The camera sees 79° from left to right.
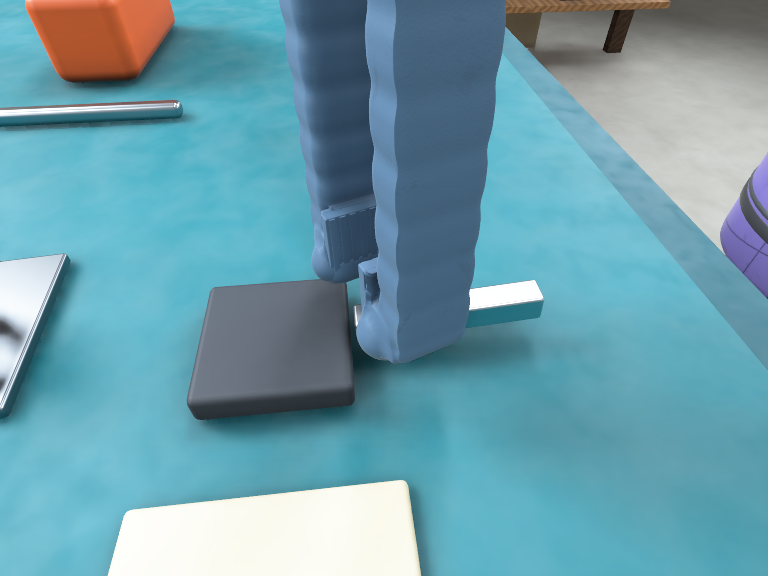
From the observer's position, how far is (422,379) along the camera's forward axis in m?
0.246

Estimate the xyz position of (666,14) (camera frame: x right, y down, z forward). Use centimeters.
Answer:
(233.5, -226.0, 383.7)

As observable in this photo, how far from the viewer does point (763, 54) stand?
124.67 inches

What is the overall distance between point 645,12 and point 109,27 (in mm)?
4662

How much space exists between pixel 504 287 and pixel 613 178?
0.683 feet

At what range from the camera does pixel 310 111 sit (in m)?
0.193

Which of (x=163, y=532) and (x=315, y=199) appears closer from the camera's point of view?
(x=163, y=532)

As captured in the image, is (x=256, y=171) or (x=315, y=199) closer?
(x=315, y=199)

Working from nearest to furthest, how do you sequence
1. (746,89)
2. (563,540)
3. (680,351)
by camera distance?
(563,540), (680,351), (746,89)

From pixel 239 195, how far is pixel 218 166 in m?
0.052

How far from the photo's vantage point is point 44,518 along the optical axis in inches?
7.76

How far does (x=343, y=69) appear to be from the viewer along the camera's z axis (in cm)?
18.6

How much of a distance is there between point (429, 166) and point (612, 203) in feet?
0.914

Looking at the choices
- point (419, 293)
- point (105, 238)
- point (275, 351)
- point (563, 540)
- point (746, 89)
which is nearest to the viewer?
point (419, 293)

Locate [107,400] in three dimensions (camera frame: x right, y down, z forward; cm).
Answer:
(-14.1, 5.8, 23.7)

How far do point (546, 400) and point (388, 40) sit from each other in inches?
7.47

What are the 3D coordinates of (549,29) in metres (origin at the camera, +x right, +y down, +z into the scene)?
(1.268, -1.980, 3.557)

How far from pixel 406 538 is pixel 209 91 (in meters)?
0.499

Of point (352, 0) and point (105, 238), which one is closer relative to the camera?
point (352, 0)

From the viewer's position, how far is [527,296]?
0.795 feet

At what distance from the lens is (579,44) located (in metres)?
3.313

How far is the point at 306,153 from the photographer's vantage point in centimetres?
21.5

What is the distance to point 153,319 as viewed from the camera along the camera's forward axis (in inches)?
10.88
